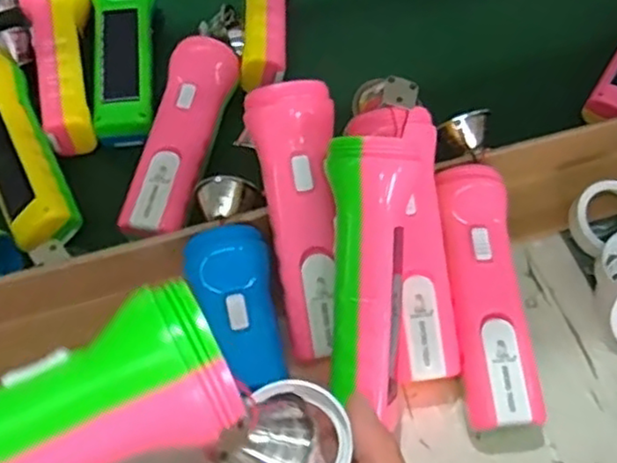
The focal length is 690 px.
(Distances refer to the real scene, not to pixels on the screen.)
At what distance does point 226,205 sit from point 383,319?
0.449 ft

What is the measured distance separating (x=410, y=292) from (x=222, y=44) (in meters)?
0.259

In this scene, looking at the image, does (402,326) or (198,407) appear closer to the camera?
(198,407)

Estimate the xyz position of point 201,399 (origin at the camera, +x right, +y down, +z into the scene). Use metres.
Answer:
(-0.032, 0.050, 0.209)

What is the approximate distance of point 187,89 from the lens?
1.643 ft

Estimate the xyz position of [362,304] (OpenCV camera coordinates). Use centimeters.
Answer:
(2.8, 3.8, 35.5)

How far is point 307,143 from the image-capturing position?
394 millimetres

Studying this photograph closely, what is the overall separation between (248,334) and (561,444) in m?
0.191

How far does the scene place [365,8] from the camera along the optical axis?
0.603 meters

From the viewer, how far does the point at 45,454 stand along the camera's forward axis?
0.196 metres

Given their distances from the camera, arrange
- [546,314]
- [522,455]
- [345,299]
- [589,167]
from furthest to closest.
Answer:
1. [589,167]
2. [546,314]
3. [522,455]
4. [345,299]

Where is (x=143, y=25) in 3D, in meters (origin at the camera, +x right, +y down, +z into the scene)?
(-0.130, -0.162, 0.548)

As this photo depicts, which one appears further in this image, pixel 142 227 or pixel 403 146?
pixel 142 227

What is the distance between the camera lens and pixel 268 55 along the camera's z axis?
1.715 ft

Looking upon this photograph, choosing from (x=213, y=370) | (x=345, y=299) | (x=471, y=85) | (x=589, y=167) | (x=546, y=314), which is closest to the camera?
(x=213, y=370)

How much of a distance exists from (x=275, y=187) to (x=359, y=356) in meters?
0.109

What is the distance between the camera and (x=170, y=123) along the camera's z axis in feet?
1.600

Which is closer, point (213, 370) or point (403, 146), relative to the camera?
point (213, 370)

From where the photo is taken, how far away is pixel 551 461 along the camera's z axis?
0.390 metres

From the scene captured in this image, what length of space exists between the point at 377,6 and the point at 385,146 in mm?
294

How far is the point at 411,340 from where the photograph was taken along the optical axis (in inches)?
15.21

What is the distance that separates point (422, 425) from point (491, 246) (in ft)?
0.371

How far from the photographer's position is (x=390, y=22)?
23.35 inches
